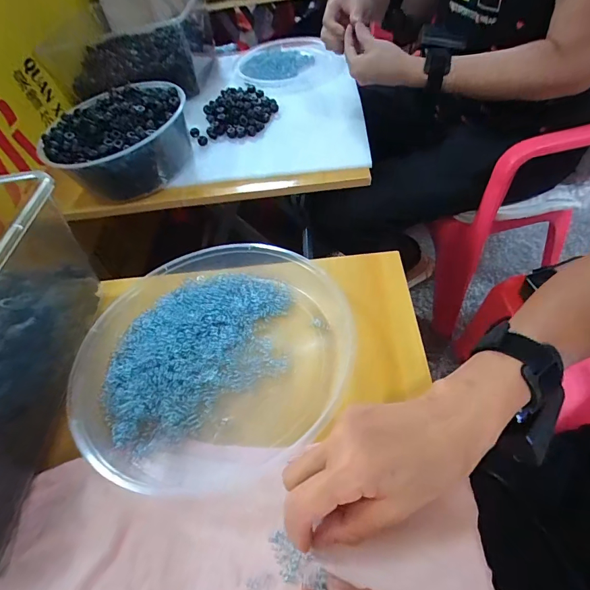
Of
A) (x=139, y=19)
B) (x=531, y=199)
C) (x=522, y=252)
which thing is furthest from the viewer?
(x=522, y=252)

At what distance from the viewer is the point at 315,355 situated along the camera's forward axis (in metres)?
0.338

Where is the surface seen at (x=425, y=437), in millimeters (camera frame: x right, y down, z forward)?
(79, 86, 228)

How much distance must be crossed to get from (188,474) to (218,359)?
0.309 feet

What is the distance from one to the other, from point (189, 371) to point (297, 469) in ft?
0.452

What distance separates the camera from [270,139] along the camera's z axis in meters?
0.661

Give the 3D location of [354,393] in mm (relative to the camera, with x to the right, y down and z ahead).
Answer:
(47, 78, 298)

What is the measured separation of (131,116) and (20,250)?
30.9 cm

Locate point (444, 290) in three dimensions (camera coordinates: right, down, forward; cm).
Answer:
(32.7, -0.9, 81.6)

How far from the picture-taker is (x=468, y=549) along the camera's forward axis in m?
0.243

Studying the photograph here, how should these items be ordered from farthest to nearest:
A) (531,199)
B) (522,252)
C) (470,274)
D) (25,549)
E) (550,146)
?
(522,252) → (470,274) → (531,199) → (550,146) → (25,549)

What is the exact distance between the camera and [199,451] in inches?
11.80

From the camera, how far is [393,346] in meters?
0.336

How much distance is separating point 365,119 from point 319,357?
0.521 m

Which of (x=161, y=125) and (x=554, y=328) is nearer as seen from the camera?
(x=554, y=328)

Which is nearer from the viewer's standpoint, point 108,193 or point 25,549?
point 25,549

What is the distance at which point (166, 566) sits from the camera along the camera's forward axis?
0.262 m

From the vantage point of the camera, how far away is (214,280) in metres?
0.398

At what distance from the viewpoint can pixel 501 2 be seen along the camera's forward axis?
49.3 cm

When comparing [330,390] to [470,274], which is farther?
[470,274]

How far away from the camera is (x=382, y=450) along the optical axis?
0.222m

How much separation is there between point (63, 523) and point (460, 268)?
2.453 feet

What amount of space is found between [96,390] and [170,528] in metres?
0.138
